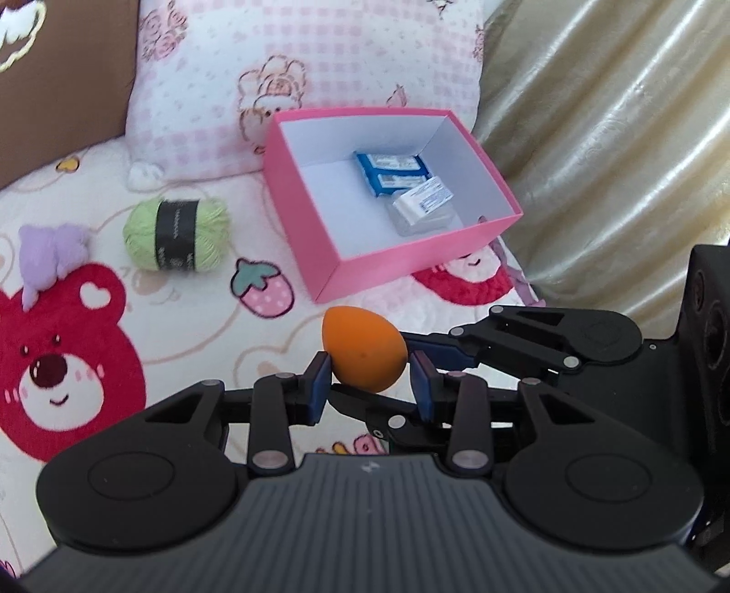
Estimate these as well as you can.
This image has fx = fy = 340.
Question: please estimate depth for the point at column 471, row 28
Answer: 0.479 m.

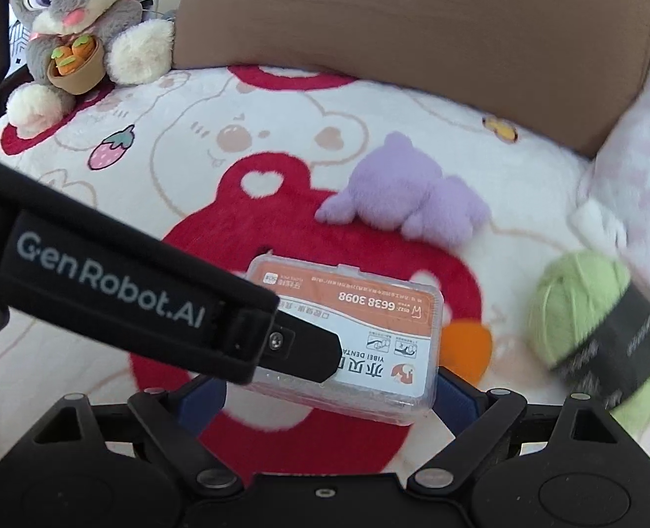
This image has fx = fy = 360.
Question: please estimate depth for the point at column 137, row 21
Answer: 0.411 m.

